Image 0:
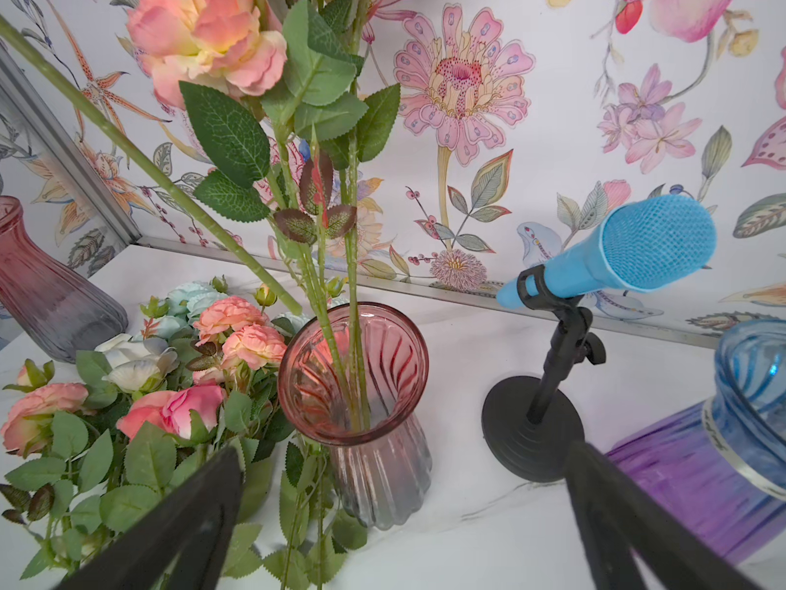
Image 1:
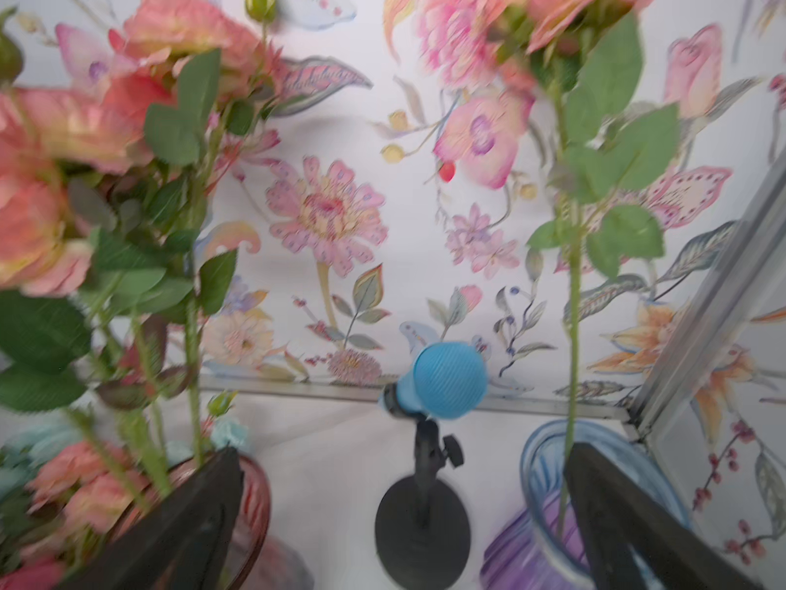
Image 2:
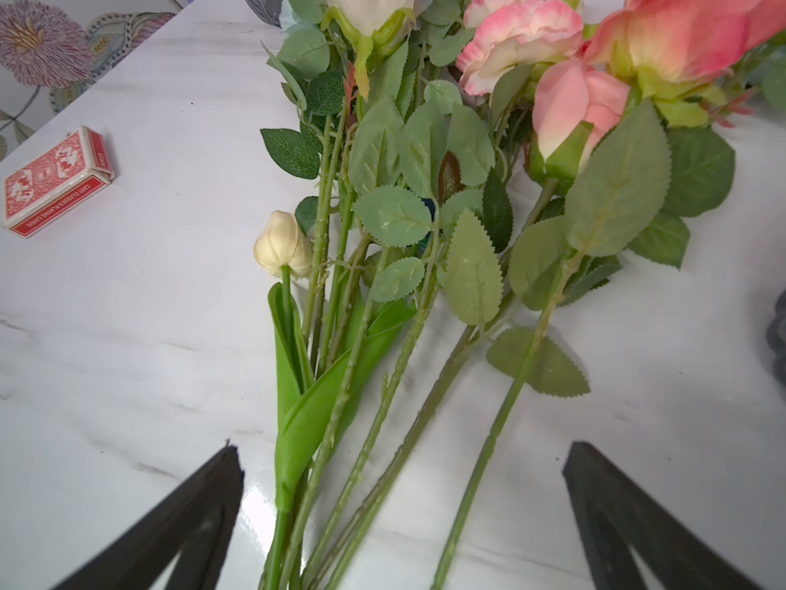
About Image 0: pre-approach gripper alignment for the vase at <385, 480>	left: 0.01 m, down: 0.16 m
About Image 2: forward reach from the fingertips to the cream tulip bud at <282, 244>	0.13 m
